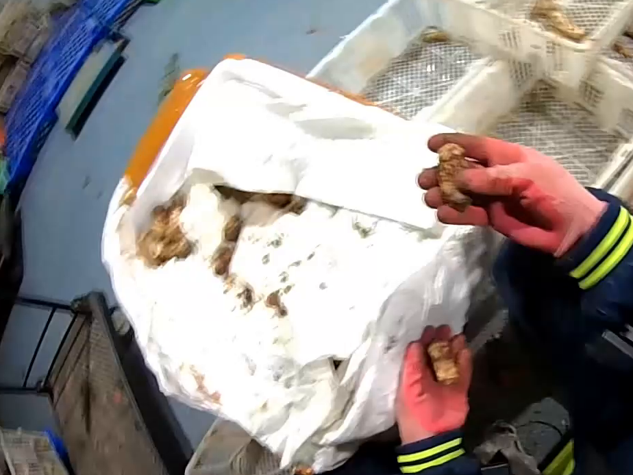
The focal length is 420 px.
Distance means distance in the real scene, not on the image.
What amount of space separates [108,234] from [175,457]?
60.8 cm

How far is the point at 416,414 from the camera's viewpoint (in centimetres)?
40.3

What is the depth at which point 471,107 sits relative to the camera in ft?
2.76

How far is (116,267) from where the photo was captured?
698 mm

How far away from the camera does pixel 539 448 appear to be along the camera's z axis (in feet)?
2.25

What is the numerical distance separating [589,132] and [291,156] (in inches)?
27.48

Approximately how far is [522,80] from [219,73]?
69.4cm

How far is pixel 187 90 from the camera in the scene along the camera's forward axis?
745 mm

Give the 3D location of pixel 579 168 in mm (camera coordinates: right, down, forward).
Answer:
(573, -174, 805)

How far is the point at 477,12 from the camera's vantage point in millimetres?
730

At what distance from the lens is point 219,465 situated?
0.96 meters

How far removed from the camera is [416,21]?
1.05m

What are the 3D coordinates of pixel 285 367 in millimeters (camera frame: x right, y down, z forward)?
(-45, 162, 521)

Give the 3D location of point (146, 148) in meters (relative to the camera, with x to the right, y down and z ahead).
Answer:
(-0.337, -0.173, 0.756)

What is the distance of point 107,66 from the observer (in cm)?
195.6
